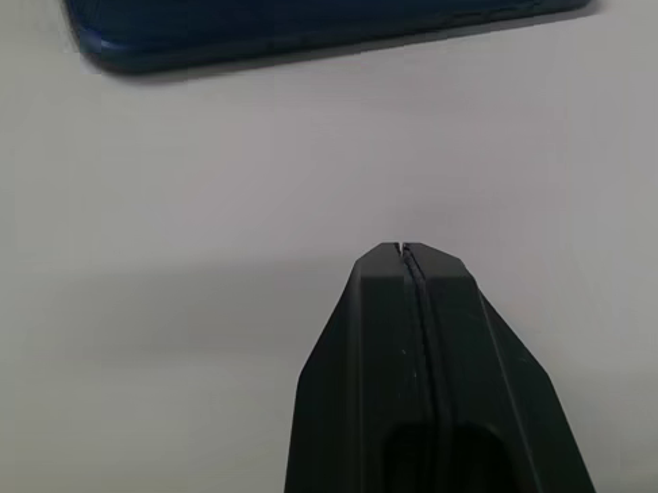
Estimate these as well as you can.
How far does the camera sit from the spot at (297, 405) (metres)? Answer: Estimated at 0.065 metres.
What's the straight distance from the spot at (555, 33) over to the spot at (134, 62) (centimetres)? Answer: About 12.0 centimetres.
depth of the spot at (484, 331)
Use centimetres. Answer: Close to 6.6 centimetres.
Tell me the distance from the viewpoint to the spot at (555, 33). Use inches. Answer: I'd say 6.1 inches.
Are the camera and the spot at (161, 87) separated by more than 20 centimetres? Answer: no
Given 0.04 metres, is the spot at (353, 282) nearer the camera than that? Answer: no
